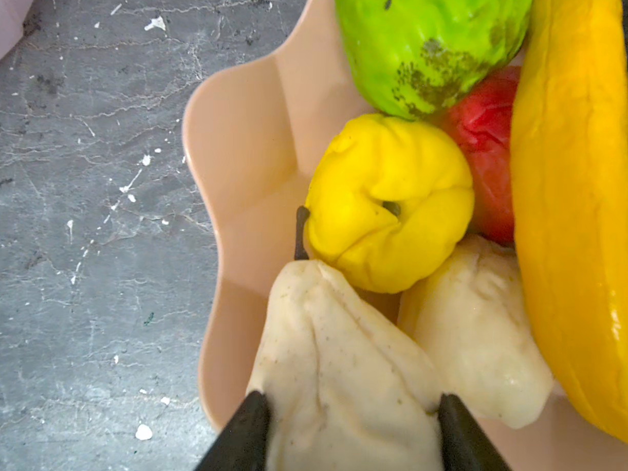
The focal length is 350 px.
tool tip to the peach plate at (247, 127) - 10 cm
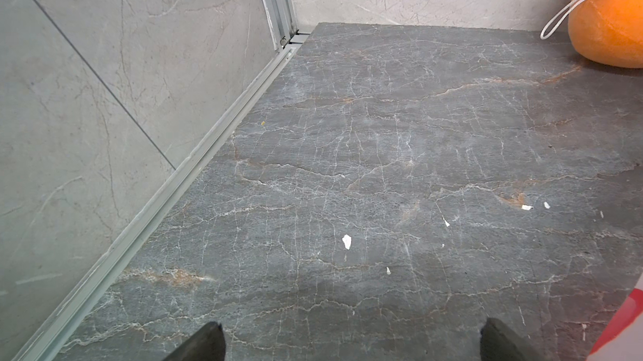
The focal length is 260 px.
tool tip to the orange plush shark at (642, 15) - 33 cm
